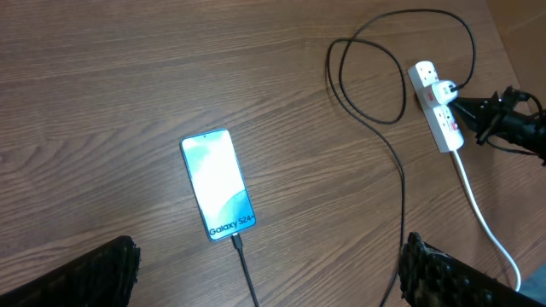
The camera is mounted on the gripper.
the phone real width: 75mm.
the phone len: 156mm.
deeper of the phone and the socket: The socket.
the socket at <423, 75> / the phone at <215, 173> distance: 498mm.
